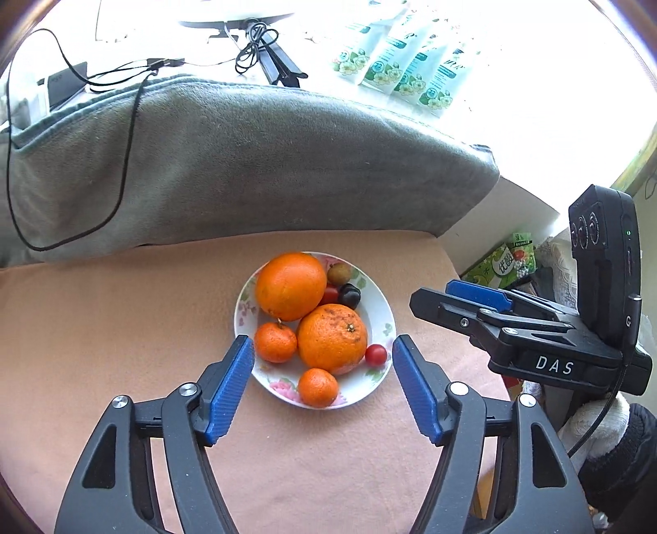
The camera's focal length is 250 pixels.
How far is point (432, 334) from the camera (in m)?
0.33
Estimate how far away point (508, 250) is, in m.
0.64
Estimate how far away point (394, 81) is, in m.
0.35
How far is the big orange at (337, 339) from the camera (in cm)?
25.0
